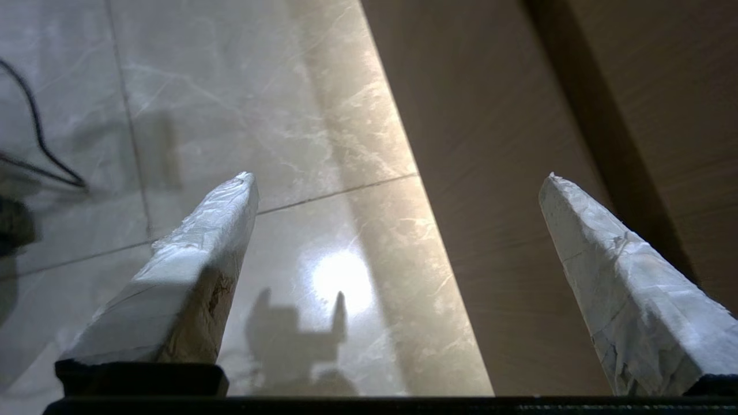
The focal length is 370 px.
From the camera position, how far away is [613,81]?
185mm

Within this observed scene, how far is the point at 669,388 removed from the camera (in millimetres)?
66

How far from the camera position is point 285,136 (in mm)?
699

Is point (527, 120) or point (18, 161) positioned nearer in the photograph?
point (527, 120)

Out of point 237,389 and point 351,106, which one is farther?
point 351,106

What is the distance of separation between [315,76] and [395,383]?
0.588m

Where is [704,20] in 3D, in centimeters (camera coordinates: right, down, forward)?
(13.0, -7.4, 14.3)

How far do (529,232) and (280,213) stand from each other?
1.559ft

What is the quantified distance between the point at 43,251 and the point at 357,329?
52.8 cm

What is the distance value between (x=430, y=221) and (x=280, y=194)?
282mm

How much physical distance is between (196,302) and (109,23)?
86.4 centimetres

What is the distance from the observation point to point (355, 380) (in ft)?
2.022

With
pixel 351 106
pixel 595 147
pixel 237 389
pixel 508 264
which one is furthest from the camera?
pixel 351 106

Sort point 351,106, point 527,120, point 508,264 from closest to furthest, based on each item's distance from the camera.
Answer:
point 527,120 < point 508,264 < point 351,106

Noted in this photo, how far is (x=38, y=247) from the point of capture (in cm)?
59.5

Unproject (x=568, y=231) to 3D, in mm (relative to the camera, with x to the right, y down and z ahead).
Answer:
(53, 6, 99)

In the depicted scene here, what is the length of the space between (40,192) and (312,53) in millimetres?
538

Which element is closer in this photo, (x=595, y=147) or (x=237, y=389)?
(x=595, y=147)

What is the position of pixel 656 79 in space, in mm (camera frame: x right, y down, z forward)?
(129, -59, 165)

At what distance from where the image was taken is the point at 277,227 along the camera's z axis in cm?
65.7

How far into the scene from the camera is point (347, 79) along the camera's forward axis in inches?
29.33

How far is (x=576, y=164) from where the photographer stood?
218 millimetres

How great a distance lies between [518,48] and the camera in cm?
24.1
